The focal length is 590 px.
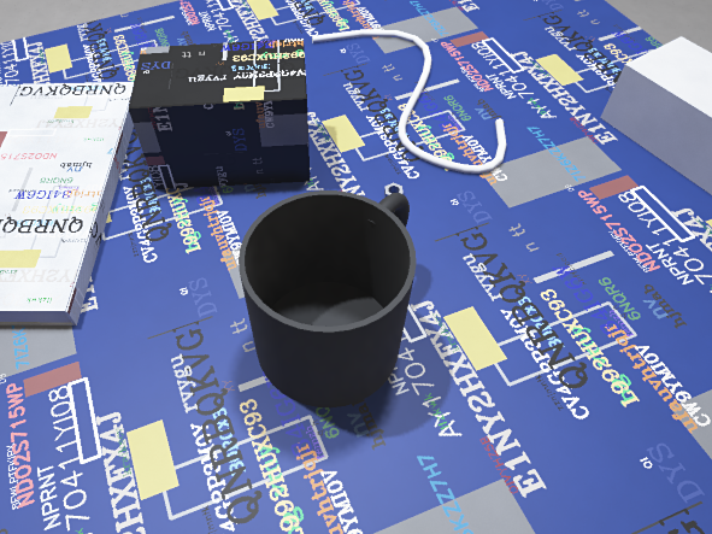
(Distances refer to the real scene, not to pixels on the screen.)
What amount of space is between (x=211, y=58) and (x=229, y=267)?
5.93 inches

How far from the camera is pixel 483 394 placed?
358mm

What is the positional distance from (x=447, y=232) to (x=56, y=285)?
27.1 cm

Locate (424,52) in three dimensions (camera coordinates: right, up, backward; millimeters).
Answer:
(62, 196, -550)

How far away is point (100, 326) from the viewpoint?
14.71 inches

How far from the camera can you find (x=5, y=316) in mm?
365

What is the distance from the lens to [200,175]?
0.439 metres

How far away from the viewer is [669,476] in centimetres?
33.5

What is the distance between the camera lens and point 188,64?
41.2 centimetres

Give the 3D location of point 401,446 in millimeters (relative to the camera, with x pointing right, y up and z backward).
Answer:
(25, -102, -337)

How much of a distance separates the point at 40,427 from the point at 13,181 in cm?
19.7

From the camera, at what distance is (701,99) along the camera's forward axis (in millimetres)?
443

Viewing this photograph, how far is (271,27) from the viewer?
0.580m

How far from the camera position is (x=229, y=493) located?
0.316 m

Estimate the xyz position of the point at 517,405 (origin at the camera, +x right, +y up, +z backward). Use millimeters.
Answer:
(94, -81, -355)

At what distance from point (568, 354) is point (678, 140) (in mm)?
200
